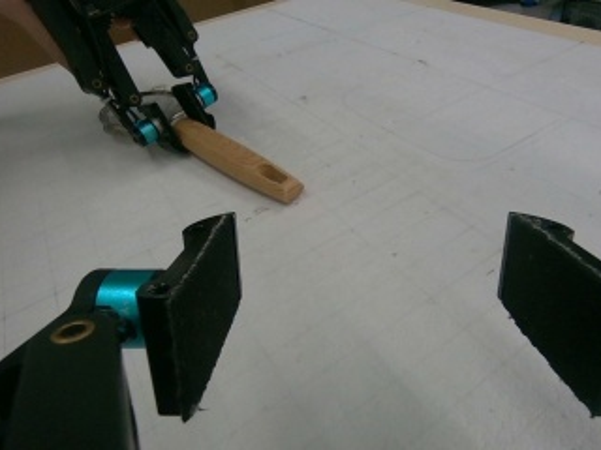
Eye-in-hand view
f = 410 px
For the point at (x=453, y=342) versus the point at (x=145, y=30), the deeper object is the point at (x=145, y=30).
Taking depth into account, the point at (x=476, y=405) and the point at (x=453, y=342) are 1.0 inches apart.
Seen from the camera, of the point at (x=476, y=405) and the point at (x=583, y=126) the further one is the point at (x=583, y=126).
In camera coordinates, the point at (x=530, y=192) has a depth of 8.5 inches.
As far as I can tell, the point at (x=23, y=25) is 9.8 inches from the camera.
The range from the camera to the point at (x=98, y=32) is 10.0 inches.
